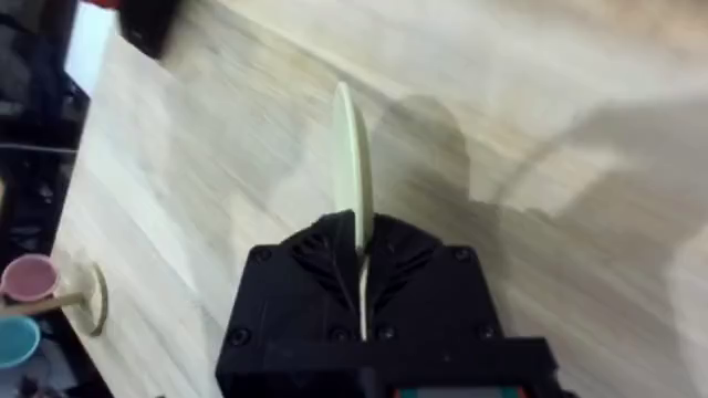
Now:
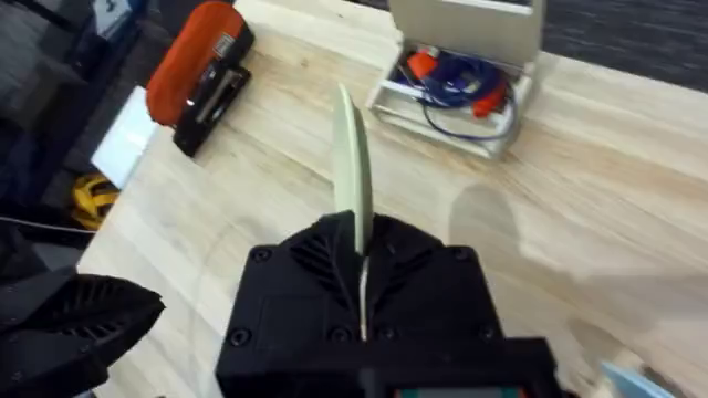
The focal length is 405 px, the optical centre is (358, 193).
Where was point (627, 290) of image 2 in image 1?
out of view
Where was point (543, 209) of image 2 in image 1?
out of view
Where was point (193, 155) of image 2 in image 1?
[157, 54]
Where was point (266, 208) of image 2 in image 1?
[271, 142]
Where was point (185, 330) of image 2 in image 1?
[188, 319]
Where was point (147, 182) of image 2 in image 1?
[112, 103]
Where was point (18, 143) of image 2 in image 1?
[37, 50]
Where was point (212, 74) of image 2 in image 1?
out of view
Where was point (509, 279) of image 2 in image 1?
out of view
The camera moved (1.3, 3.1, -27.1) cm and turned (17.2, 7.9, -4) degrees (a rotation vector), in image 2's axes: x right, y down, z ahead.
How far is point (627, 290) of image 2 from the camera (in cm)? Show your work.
Same point in image 1: out of view, so can't triangulate
Depth by eye ≈ 39.7 cm
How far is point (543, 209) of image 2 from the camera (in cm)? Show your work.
Same point in image 1: out of view, so can't triangulate
Depth by eye ≈ 44.9 cm
